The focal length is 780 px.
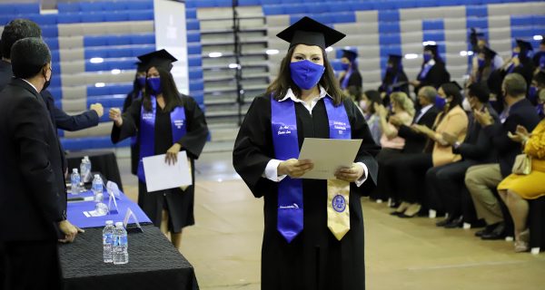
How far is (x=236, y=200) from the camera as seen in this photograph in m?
9.93

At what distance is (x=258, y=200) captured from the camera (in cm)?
991

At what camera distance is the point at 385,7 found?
17094 mm

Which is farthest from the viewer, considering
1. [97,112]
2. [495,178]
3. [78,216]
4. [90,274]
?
[495,178]

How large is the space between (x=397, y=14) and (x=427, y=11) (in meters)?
0.68

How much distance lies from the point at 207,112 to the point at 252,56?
1.59 metres

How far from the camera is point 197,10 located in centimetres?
1681

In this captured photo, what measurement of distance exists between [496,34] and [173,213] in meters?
12.8

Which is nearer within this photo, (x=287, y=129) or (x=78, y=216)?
(x=287, y=129)

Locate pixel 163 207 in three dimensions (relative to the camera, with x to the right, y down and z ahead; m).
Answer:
(-0.86, 0.50, 6.21)

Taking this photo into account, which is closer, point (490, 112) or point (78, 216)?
point (78, 216)

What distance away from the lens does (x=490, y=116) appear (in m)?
7.44

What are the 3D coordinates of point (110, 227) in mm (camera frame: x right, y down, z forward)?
(-755, 383, 3645)

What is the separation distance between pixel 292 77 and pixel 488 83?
26.6 feet

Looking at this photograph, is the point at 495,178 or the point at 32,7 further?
the point at 32,7

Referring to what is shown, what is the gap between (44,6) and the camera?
1678cm

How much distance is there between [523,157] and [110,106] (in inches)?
430

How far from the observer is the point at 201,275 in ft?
20.2

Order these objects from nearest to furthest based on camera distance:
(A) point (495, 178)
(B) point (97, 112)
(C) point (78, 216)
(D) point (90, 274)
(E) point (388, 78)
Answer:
1. (D) point (90, 274)
2. (C) point (78, 216)
3. (B) point (97, 112)
4. (A) point (495, 178)
5. (E) point (388, 78)

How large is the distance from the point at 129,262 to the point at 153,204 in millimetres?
2822

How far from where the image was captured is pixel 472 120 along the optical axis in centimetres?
798

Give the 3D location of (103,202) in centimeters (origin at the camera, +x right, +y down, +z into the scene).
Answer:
(-108, 37, 500)

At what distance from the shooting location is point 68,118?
559cm
